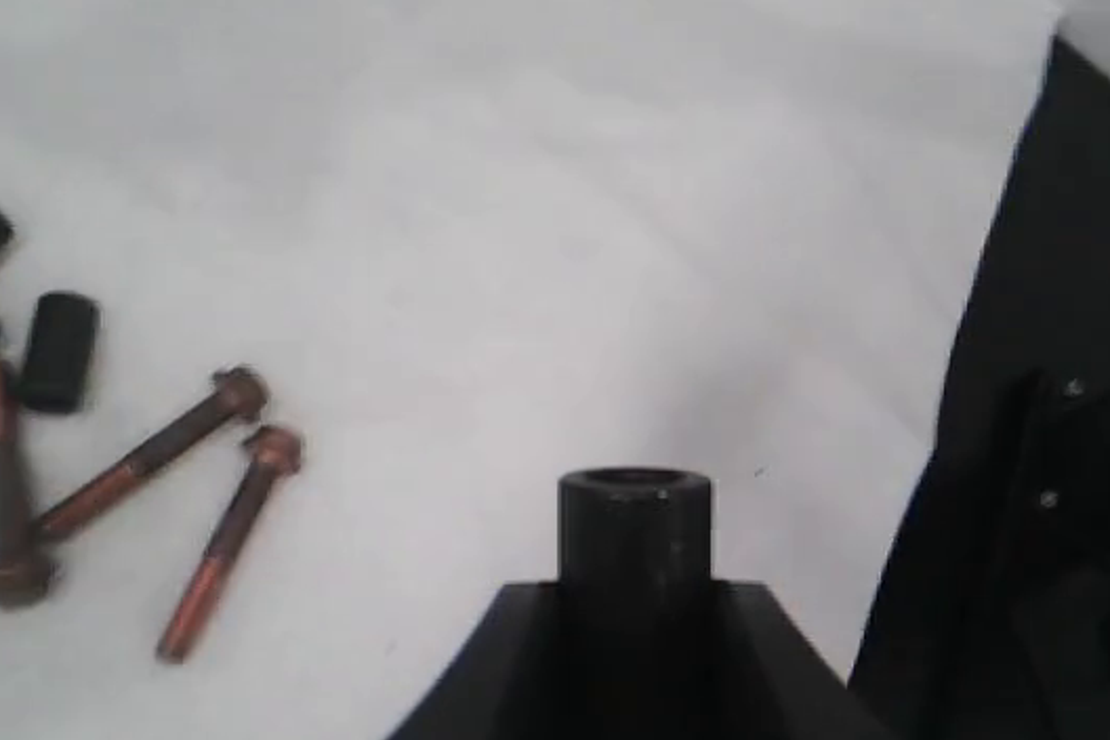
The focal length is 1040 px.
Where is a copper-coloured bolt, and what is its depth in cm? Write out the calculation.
Pixel: (276, 448)
Edge pixels: (157, 649), (287, 430)
Span in the image = √((287 - 157)² + (649 - 430)²) = 255 px
Physical span ≈ 7.2 cm
Distance = focal length · physical span / span in the image = 1040 · 7.2 / 255 = 29.4 cm
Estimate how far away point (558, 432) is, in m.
0.381
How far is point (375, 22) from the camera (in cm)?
42.0
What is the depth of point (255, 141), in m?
0.374
